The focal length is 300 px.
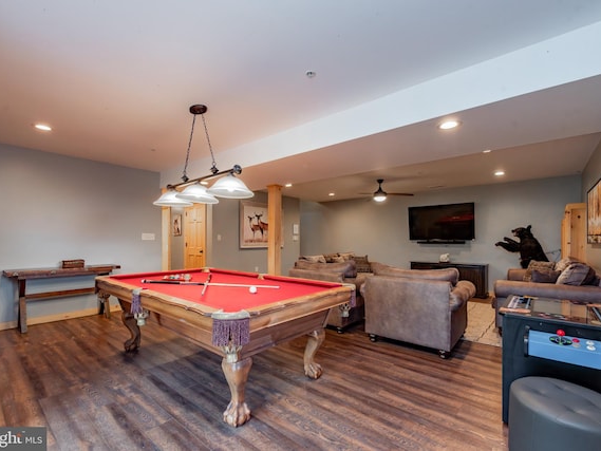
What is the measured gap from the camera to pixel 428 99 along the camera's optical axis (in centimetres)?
231

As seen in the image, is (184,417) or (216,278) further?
(216,278)

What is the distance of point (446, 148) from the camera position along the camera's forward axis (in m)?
2.99

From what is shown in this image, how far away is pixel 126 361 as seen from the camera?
3034mm

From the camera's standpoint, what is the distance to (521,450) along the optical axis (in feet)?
4.80

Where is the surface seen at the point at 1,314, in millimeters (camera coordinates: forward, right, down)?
(4191, -4017, 1197)

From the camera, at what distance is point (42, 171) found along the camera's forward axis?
451 centimetres

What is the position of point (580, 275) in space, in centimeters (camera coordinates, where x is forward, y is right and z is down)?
(301, 292, 52)

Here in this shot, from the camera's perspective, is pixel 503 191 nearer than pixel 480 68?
No

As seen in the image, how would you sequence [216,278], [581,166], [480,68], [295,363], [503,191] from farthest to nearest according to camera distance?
1. [503,191]
2. [581,166]
3. [216,278]
4. [295,363]
5. [480,68]

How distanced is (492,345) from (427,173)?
303 cm

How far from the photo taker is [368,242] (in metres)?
8.34

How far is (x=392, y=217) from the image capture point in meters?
7.91

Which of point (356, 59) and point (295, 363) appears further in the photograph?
point (295, 363)

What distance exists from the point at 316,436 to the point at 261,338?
0.69m

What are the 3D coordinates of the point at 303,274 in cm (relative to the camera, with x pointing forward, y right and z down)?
(415, 5, 67)

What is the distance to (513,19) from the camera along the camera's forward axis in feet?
5.38

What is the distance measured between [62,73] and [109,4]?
1.05 m

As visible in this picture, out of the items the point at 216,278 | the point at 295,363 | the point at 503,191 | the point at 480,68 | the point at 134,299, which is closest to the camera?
the point at 480,68

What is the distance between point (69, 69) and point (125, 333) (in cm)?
311

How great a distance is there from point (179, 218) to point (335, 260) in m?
4.86

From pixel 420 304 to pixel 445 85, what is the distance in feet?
7.02

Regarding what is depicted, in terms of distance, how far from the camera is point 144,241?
5.46 metres
